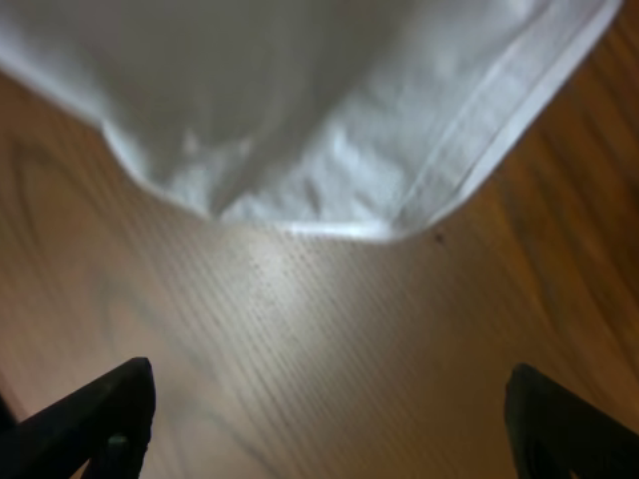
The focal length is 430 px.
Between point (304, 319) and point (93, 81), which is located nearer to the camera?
point (304, 319)

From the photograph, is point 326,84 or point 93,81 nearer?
point 326,84

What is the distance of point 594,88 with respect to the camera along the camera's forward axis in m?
0.173

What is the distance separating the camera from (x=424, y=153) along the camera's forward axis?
0.201m

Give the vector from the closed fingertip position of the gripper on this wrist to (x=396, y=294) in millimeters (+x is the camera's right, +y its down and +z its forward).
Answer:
(37, -6, 123)

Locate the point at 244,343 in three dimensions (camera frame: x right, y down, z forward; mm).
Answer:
(-44, 62, 257)

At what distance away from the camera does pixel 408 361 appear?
22.1cm

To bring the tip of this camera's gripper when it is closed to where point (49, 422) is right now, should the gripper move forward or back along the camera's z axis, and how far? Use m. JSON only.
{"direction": "back", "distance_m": 0.028}

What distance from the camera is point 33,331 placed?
0.327 meters

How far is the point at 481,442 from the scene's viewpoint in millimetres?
214

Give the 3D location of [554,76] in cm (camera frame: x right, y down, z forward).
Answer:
(9.9, -6.8, 17.7)

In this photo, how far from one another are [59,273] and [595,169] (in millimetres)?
329

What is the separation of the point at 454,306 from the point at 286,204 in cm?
10.1

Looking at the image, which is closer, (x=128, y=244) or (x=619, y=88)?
(x=619, y=88)

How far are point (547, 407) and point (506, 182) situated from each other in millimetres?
131

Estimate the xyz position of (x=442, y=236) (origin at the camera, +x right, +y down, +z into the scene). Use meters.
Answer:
(0.059, -0.002, 0.205)

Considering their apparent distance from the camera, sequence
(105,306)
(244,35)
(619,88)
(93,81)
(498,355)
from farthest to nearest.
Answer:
1. (105,306)
2. (93,81)
3. (244,35)
4. (498,355)
5. (619,88)

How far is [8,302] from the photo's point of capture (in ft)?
1.090

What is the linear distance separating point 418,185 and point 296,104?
0.247 ft

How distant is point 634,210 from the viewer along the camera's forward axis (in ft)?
0.572

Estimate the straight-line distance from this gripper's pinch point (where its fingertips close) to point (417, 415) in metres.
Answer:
0.150

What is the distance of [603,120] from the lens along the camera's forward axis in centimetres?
17.3

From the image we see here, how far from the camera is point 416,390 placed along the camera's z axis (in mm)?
222

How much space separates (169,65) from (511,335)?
0.231 metres

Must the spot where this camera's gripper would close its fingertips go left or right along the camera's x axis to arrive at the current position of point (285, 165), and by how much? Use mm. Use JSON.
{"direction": "left", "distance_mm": 20}

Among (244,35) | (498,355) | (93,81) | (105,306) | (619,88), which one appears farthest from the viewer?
(105,306)

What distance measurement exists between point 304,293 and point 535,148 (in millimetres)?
134
